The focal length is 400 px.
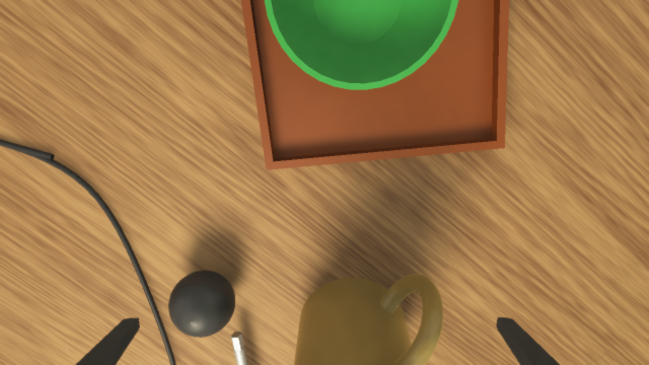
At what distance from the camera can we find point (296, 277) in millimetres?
267

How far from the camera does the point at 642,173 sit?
0.791 ft

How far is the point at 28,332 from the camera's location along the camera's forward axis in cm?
28.5

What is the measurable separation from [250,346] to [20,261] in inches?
6.41

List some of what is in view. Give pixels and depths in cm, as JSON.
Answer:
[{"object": "ball", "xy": [202, 303], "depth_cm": 23.3}, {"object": "tray", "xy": [389, 115], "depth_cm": 23.1}, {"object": "mug", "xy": [367, 323], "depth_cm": 22.1}]

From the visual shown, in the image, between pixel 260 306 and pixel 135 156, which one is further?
pixel 260 306

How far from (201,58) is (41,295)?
0.198 metres

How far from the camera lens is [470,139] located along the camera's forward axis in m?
0.234

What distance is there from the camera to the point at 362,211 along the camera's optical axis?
0.252 metres

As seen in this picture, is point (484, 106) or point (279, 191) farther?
point (279, 191)

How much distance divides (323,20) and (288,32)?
0.086 feet

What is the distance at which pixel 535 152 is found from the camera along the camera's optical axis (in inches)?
9.40

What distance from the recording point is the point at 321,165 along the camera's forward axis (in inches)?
9.61

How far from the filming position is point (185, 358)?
0.945ft

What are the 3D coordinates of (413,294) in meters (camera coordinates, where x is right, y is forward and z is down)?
(0.059, 0.269, 0.074)

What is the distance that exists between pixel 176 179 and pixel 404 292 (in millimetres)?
152

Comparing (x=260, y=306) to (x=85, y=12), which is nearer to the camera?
(x=85, y=12)

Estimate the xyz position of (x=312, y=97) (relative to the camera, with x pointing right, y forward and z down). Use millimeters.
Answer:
(-7, 229, -48)
